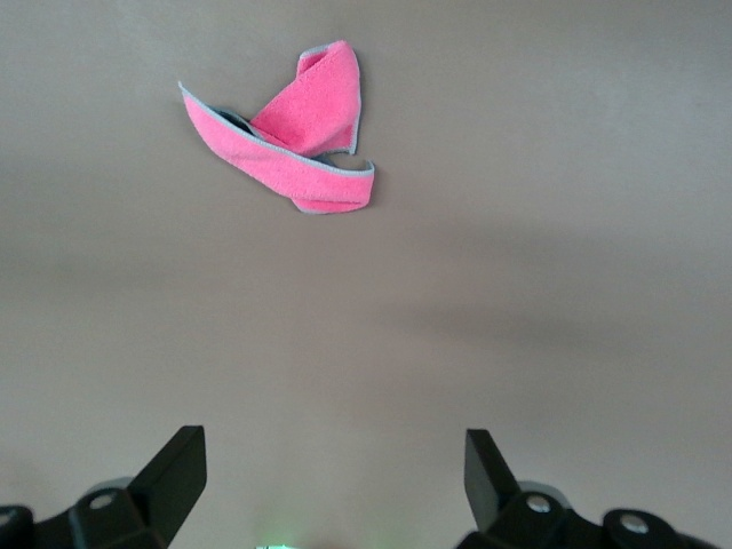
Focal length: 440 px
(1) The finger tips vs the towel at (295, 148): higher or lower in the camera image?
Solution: Lower.
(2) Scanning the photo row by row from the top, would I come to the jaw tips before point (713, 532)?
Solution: Yes.
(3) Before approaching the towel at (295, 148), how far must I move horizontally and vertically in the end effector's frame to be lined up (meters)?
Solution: Left 0.059m / up 0.153m.
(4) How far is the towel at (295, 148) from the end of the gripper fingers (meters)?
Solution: About 0.336m.
